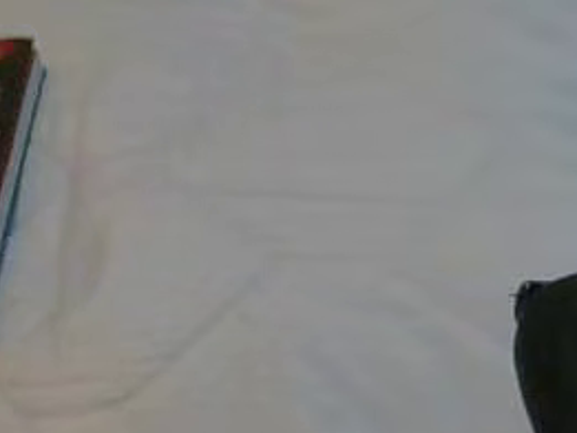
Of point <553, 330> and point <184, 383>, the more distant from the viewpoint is point <184, 383>.
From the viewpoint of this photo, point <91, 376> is 0.31 metres away.
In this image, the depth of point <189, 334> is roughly 0.32 metres.
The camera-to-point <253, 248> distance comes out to 0.35 metres.
